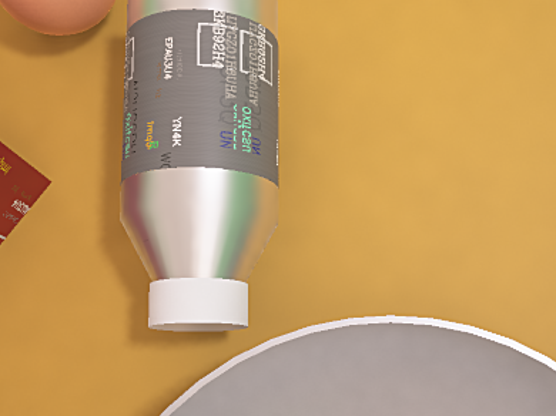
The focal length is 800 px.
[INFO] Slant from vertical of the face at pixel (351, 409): 47 degrees
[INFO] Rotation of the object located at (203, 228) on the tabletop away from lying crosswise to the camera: 90 degrees
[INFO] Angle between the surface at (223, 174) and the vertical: 66 degrees
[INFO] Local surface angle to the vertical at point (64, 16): 13 degrees
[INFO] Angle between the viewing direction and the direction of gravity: 14 degrees
